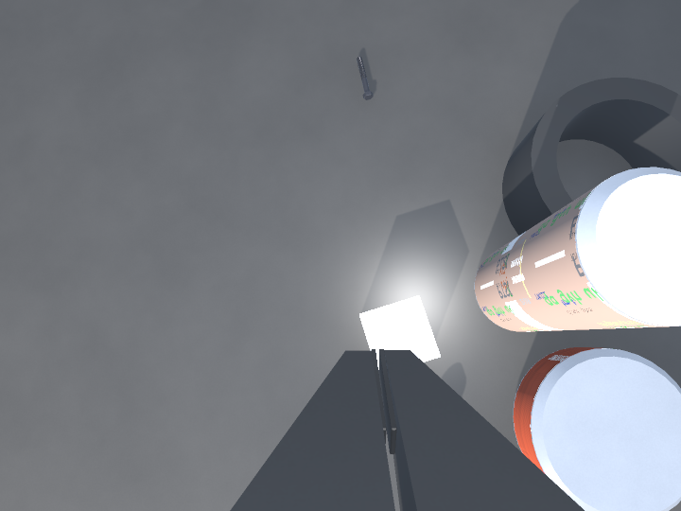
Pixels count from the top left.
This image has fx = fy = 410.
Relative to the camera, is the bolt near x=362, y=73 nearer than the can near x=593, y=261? No
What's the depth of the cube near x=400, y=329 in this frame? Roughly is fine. About 227 mm from the camera.
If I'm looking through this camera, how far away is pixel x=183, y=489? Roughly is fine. Close to 249 mm.
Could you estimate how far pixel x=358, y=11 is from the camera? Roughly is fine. The depth is 307 mm.
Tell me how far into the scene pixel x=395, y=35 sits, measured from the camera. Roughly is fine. About 302 mm from the camera.
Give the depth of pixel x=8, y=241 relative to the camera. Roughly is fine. It's roughly 285 mm from the lens.
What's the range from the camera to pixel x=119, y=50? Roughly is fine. Roughly 311 mm.
